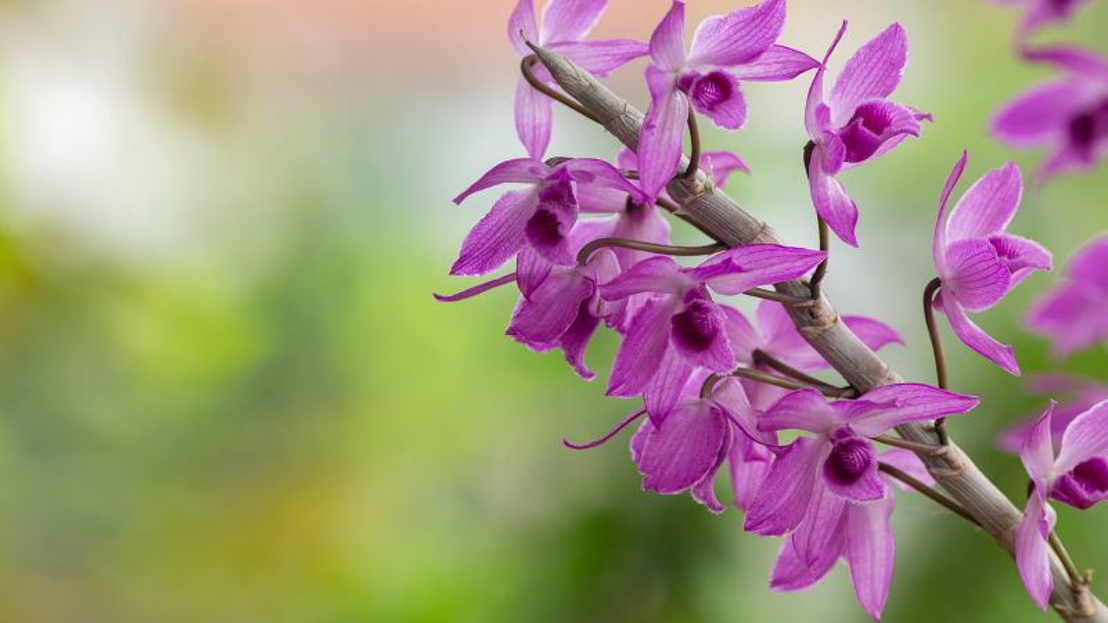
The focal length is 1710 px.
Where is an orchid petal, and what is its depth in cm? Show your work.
Location: (870, 74)
Opposite edges: (833, 121), (903, 29)
Span in pixels = √((903 − 833)² + (121 − 29)²) = 116 px
Physical span ≈ 2.6 cm
Depth = focal length × physical span ÷ span in pixels = 1710 × 2.6 ÷ 116 = 38.3 cm
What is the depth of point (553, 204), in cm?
38.4
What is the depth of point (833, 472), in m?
0.389
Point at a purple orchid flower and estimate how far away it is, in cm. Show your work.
Location: (837, 450)
Opposite edges: (745, 525), (931, 386)
Span in pixels = √((931 − 745)² + (525 − 386)²) = 232 px
Physical span ≈ 5.2 cm
Depth = focal length × physical span ÷ span in pixels = 1710 × 5.2 ÷ 232 = 38.3 cm
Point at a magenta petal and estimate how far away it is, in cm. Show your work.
Location: (755, 267)
Opposite edges: (689, 276), (826, 256)
Span in pixels = √((826 − 689)² + (276 − 256)²) = 138 px
Physical span ≈ 3.1 cm
Depth = focal length × physical span ÷ span in pixels = 1710 × 3.1 ÷ 138 = 38.4 cm
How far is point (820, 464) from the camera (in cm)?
39.1
